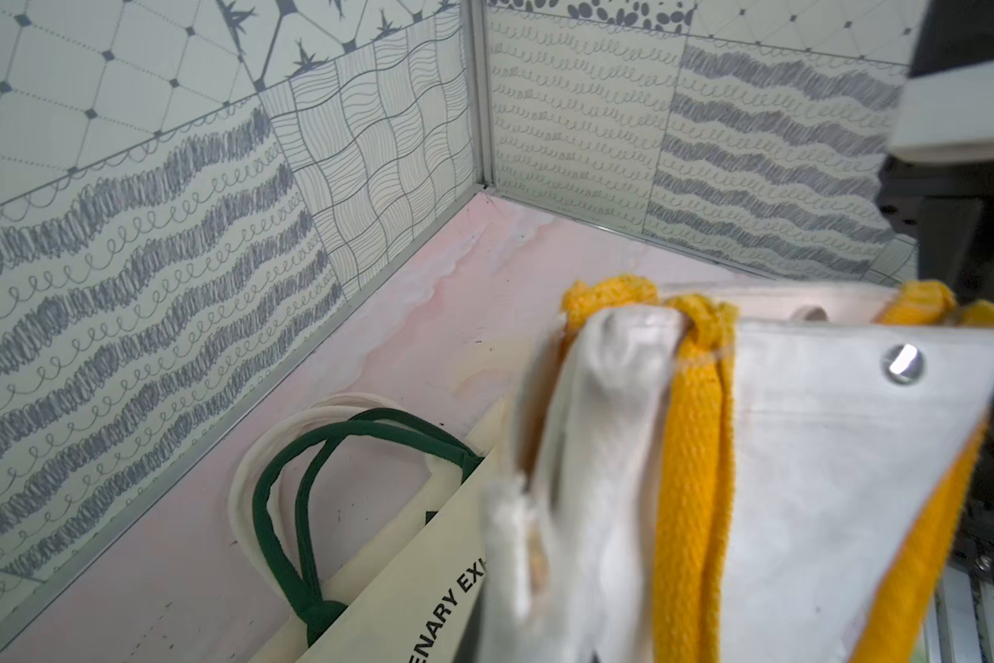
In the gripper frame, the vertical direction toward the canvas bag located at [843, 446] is up.
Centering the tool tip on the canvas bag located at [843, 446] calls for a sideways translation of 7.6 cm to the right.
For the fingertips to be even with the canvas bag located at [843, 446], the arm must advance 1.5 cm.
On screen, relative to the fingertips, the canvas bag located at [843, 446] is higher.
